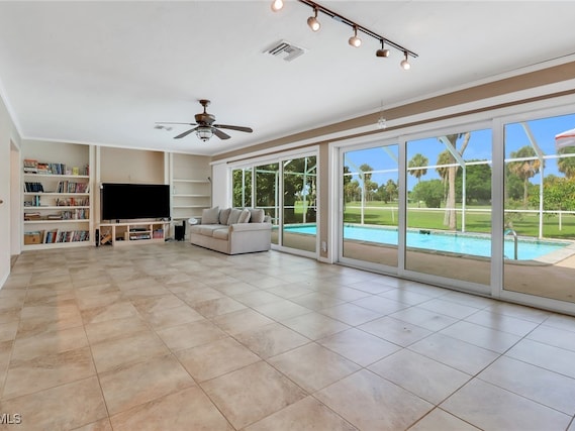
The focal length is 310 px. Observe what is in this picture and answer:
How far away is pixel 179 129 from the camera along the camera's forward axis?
19.7ft

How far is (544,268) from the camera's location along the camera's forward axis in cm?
449

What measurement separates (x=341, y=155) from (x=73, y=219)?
6.34 metres

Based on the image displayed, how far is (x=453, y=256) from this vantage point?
552cm

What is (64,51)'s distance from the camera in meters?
2.87

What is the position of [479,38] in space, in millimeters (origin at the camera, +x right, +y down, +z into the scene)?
(1647, -1522, 2749)

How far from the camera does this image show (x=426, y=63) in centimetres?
321

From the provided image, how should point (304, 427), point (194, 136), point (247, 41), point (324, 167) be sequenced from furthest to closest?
point (194, 136) > point (324, 167) > point (247, 41) > point (304, 427)

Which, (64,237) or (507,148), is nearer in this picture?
(507,148)

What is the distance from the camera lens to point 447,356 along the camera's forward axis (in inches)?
89.7

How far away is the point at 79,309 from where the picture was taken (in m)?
3.07

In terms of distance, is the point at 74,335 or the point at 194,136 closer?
the point at 74,335

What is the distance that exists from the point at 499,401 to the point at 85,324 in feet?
10.2

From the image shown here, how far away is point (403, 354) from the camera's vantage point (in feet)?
7.52

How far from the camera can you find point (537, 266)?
447 cm

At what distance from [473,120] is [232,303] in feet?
11.5

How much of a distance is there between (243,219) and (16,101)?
4124 millimetres

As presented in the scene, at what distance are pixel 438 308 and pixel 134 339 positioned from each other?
2918 millimetres

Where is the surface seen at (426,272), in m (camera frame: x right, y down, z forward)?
(1.99, 0.81, 4.56)

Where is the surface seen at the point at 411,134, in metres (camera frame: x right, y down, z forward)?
(1.74, -1.14, 4.46)

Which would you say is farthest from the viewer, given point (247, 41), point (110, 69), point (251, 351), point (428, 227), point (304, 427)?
point (428, 227)

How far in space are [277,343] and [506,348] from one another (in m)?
1.74

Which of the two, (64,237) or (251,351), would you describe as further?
(64,237)
